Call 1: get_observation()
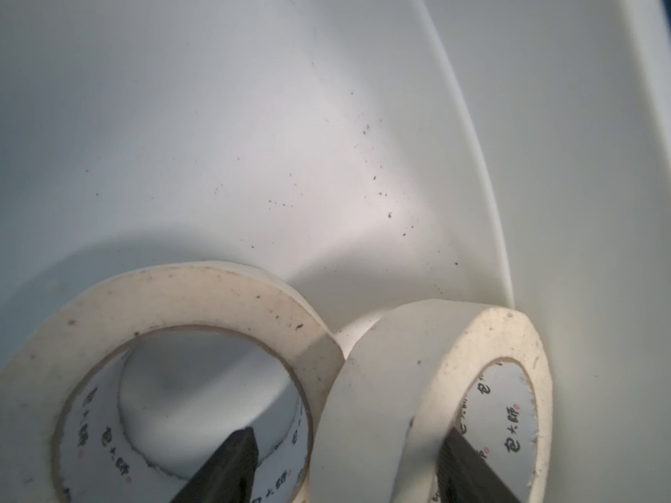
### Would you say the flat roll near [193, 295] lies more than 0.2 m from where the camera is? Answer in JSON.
{"estimate": false}

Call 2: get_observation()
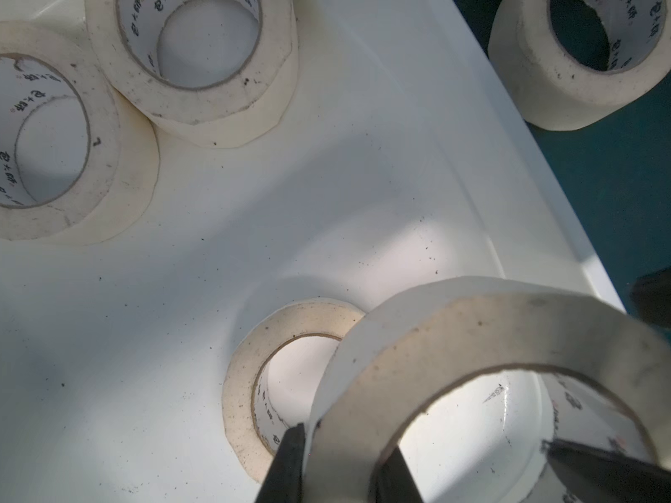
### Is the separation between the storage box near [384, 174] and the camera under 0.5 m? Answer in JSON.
{"estimate": true}

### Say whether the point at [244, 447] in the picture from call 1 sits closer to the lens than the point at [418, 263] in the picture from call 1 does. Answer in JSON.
{"estimate": true}

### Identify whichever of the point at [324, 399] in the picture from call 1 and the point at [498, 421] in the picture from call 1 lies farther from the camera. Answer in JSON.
{"estimate": "point at [498, 421] in the picture from call 1"}

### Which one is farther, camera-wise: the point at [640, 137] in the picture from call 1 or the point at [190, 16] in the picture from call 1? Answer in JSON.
{"estimate": "point at [190, 16] in the picture from call 1"}

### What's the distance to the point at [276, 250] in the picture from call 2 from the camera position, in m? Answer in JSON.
{"estimate_m": 0.205}

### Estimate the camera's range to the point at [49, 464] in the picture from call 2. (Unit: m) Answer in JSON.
{"estimate_m": 0.203}

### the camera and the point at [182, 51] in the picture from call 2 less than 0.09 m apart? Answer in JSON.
{"estimate": false}

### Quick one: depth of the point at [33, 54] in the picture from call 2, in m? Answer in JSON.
{"estimate_m": 0.168}

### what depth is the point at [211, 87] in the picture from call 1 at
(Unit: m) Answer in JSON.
{"estimate_m": 0.117}

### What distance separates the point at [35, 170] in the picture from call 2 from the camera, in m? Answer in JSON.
{"estimate_m": 0.202}

